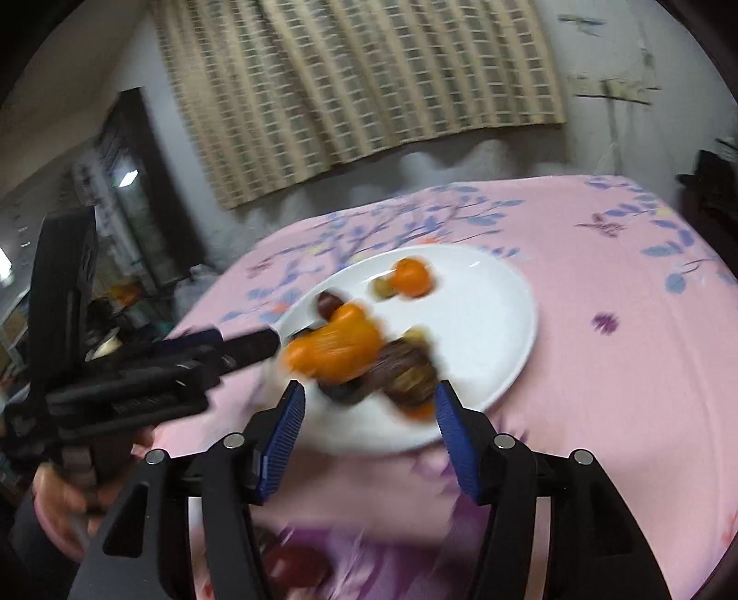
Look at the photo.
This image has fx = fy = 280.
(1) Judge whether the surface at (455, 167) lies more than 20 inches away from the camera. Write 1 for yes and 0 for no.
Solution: 1
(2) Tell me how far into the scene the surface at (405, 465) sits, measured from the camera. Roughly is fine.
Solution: About 17 centimetres.
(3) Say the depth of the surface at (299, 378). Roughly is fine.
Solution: About 26 centimetres.
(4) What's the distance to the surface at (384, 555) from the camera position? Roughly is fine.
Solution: About 12 centimetres.
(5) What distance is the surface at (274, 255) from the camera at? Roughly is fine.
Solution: About 56 centimetres.
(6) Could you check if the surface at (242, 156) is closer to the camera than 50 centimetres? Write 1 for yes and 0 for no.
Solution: 0
